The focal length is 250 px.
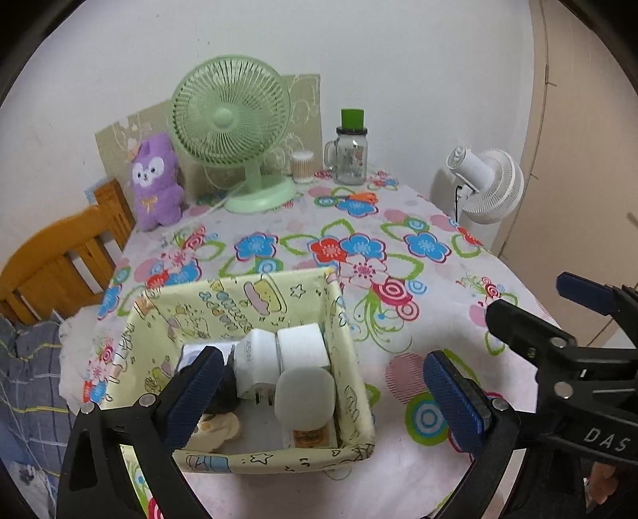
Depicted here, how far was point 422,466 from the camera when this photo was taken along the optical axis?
0.532 ft

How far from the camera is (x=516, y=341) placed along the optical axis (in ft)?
0.26

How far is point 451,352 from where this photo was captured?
0.25m

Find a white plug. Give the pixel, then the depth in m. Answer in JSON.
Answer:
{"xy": [255, 367], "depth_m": 0.194}

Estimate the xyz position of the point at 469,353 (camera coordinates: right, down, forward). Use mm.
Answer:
(175, 87, 243)

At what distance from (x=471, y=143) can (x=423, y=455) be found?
1024 millimetres

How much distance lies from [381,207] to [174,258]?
41.5 cm

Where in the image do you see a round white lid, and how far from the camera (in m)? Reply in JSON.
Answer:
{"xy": [304, 399], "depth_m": 0.169}

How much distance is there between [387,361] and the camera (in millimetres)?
246

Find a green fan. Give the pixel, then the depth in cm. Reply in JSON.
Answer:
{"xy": [229, 119], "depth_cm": 30.7}

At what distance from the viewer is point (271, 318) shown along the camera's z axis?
0.23 meters

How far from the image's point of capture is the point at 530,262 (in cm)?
95.8

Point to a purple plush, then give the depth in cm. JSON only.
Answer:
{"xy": [156, 184], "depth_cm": 41.8}

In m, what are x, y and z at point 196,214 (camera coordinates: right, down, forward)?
(-0.290, -0.150, 0.503)

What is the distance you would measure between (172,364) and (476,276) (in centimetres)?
43.1

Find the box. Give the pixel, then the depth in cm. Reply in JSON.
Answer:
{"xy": [255, 315], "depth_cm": 22.6}

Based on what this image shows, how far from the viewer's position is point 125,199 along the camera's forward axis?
473mm

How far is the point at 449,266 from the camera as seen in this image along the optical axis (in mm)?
349

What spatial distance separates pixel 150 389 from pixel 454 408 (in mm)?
235

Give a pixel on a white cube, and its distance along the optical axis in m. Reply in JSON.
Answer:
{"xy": [302, 347], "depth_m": 0.206}

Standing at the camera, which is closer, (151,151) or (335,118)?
(151,151)

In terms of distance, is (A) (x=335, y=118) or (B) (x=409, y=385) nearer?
(B) (x=409, y=385)

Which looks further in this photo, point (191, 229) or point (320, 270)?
point (191, 229)
